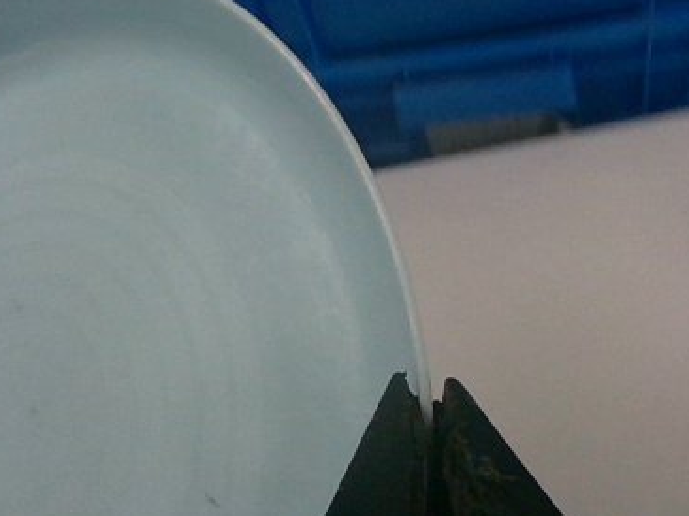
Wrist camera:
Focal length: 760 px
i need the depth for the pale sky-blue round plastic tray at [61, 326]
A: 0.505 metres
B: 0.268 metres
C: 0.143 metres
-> C
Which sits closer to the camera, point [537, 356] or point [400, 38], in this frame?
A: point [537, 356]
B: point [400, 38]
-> A
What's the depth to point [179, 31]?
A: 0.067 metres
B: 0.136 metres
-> B
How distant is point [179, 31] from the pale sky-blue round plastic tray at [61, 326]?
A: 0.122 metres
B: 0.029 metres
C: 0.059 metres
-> C
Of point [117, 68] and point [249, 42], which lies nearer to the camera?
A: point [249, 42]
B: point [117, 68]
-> A
